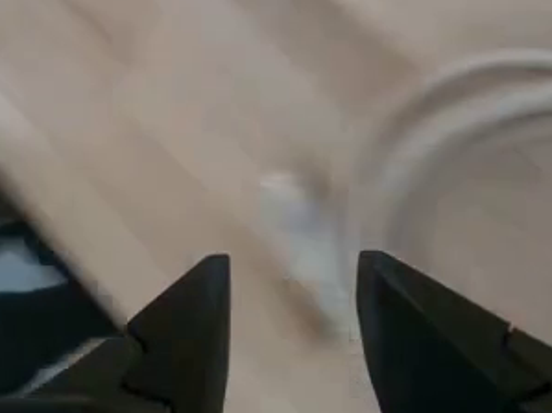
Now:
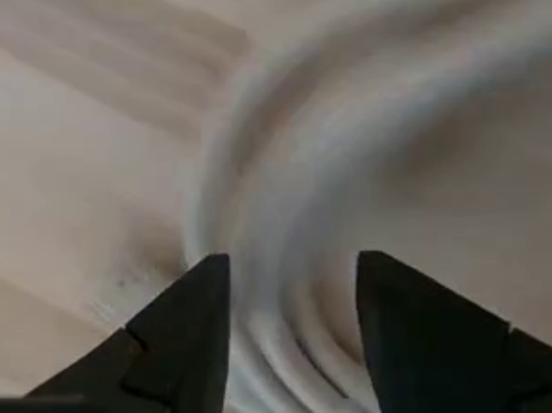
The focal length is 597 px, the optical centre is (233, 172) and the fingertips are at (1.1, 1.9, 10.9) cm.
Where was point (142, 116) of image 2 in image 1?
[334, 99]
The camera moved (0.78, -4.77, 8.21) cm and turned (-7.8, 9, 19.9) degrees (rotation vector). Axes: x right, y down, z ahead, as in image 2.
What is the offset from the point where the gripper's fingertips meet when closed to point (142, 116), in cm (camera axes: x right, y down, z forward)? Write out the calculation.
Match in image 1: (334, 99)
Lens distortion: small
Corrected for the turn = (334, 99) rotated by (7.8, -9, -19.9) degrees = (197, 3)
Parallax in y = 3 - 116 = -113 px
Pixels from centre = 3 - 172 = -169 px
Depth = (focal length * move down - pixels from centre * move ahead) / parallax = (597 * (-4.77) - (-169) * 8.21) / (-113) = (-2847.69 - (-1387.49)) / (-113) = -1460.2 / (-113) = 12.9 cm
Right of the camera = (x - centre x) * depth / focal length = (142 - 233) * 12.9 / 597 = -2.0 cm
Down from the camera = (y - centre y) * depth / focal length = (116 - 172) * 12.9 / 597 = -1.2 cm
Offset = (right, down, depth) - fingertips = (-2.0, -1.2, 12.9) - (1.1, 1.9, 10.9) = (-3.1, -3.1, 2.0) cm
Is that point where the fingertips would close? no
